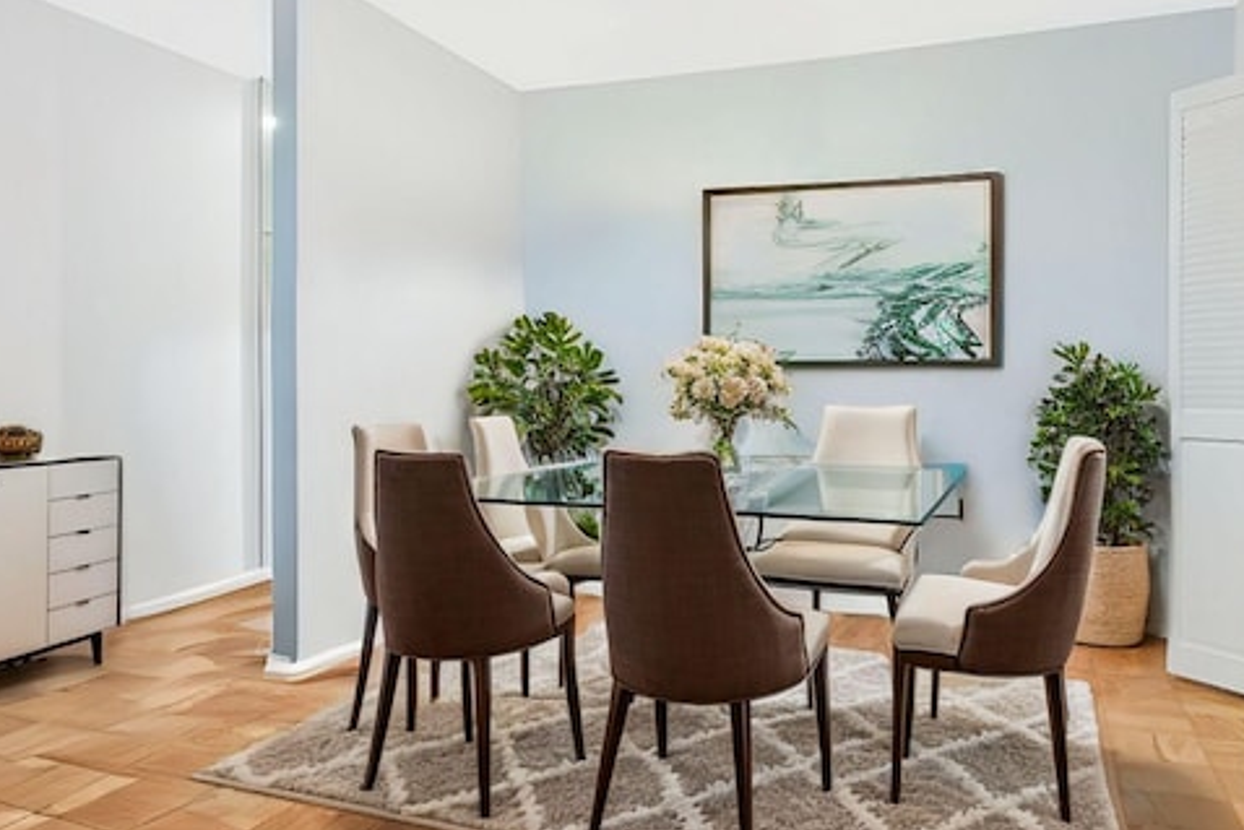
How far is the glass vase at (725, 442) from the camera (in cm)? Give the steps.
Edges: (725, 420), (727, 471)
True span ≈ 17.3 cm
Span in the image = √((727 − 725)² + (471 − 420)²) = 51 px
Focal length ≈ 1010 px
Distance = focal length × true span / span in the image = 1010 × 17.3 / 51 = 342.6 cm
